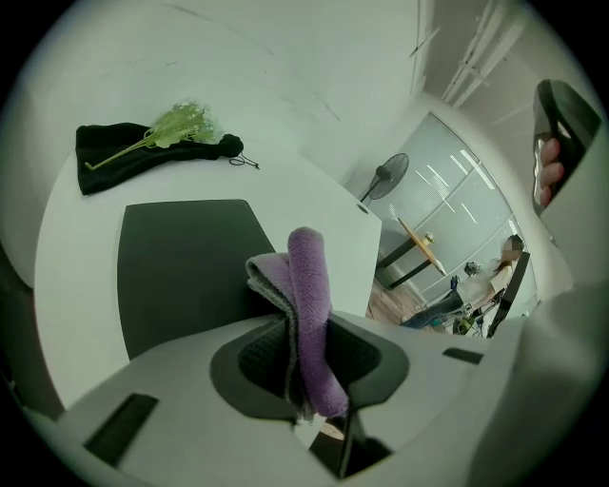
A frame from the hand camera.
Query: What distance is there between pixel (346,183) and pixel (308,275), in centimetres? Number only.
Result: 223
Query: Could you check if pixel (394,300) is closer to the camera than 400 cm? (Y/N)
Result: Y.
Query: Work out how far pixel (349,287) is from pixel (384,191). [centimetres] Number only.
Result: 204
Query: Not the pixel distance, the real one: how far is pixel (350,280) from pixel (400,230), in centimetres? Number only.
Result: 252
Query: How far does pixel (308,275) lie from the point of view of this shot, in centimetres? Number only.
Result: 10
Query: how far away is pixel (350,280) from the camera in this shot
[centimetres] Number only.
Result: 22
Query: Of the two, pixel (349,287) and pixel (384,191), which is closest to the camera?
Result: pixel (349,287)
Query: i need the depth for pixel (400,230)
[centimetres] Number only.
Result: 219
